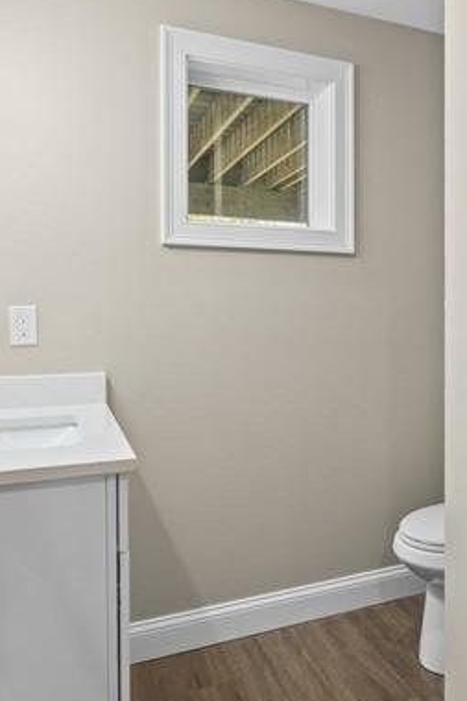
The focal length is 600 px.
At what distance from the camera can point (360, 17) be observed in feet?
7.67

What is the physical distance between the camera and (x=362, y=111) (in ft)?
7.73

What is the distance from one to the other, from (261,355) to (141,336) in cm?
45

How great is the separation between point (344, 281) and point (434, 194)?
22.9 inches

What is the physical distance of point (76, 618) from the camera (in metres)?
1.26

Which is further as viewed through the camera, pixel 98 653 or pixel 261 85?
pixel 261 85

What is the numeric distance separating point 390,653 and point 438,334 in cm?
126

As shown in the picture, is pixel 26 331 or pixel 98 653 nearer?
pixel 98 653

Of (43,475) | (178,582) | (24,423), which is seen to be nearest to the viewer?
(43,475)

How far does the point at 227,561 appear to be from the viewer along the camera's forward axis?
228cm

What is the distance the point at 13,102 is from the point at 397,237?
4.90 ft

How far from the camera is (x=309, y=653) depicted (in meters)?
2.15

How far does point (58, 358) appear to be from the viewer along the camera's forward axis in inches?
81.7

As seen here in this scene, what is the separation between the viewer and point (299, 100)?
2.39 m

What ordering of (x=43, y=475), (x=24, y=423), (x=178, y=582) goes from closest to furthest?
(x=43, y=475) → (x=24, y=423) → (x=178, y=582)

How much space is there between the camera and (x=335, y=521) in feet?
7.89

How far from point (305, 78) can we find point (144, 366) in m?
1.27

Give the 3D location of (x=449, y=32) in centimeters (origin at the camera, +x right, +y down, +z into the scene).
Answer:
(55, -81, 144)

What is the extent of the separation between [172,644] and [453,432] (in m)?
1.34

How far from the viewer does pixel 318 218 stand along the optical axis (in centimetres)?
242

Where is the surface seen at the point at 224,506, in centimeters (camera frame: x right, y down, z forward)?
(-2, 57, 227)

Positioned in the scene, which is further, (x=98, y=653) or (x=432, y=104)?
(x=432, y=104)

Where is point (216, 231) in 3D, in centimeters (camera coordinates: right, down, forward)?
(-5, -44, 220)
